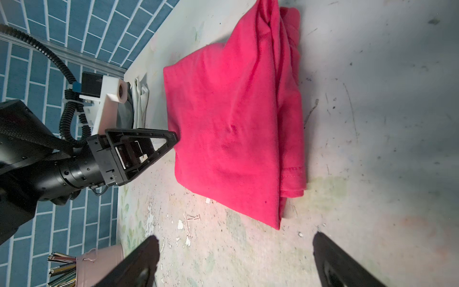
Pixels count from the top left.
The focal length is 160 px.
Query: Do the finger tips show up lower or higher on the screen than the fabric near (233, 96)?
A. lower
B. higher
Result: A.
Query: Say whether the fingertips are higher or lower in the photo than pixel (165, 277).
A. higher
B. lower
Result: A.
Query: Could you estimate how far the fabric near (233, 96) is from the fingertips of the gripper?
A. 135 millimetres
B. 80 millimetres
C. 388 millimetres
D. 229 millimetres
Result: A.
